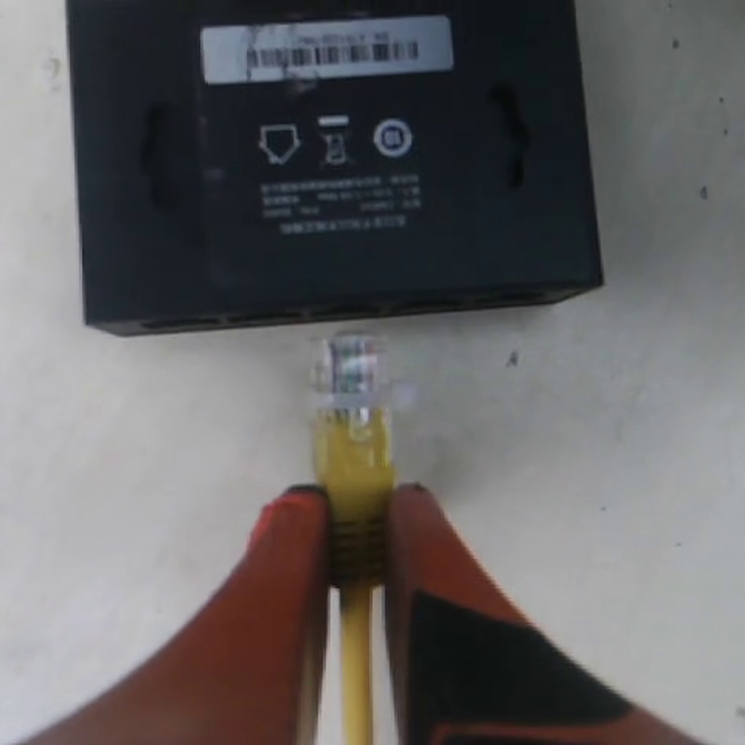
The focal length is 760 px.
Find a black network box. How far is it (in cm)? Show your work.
Position in the image: (292, 162)
Edge pixels: (78, 169), (587, 137)
Apparent size = sqrt((587 - 78)^2 + (169 - 137)^2) = 510 px
Actual size: about 7.7 cm
Distance from the camera = focal length * actual size / apparent size = 760 * 7.7 / 510 = 11.5 cm
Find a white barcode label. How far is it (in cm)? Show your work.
Position in the image: (412, 45)
Edge pixels: (201, 56), (451, 43)
Apparent size = sqrt((451 - 201)^2 + (56 - 43)^2) = 250 px
Actual size: about 3.8 cm
Distance from the camera = focal length * actual size / apparent size = 760 * 3.8 / 250 = 11.6 cm
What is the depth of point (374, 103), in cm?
11.6
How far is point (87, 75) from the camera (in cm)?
11.5
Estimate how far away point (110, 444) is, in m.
0.136
